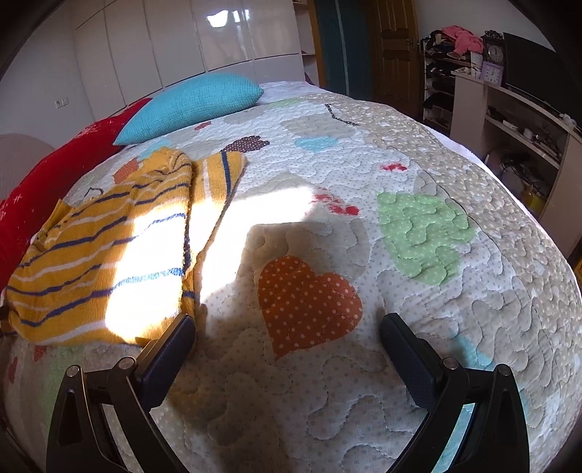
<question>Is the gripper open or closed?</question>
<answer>The gripper is open.</answer>
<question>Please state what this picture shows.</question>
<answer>The picture shows a bed with a patterned quilted cover, on which a striped yellow cloth and a turquoise pillow are resting, with black gripper fingers in the foreground.</answer>
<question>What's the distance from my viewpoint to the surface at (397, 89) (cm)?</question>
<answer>roughly 188.1 centimeters</answer>
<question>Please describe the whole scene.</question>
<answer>A bed in a room is covered with a pale quilted bedspread decorated with hearts and other coloured shapes. A yellow cloth with blue and white stripes lies on the left side of the bed, with a turquoise pillow and a red item behind it. In the background are pale panels, a wooden door and shelving holding assorted items, while two black gripper fingers extend into the foreground.</answer>
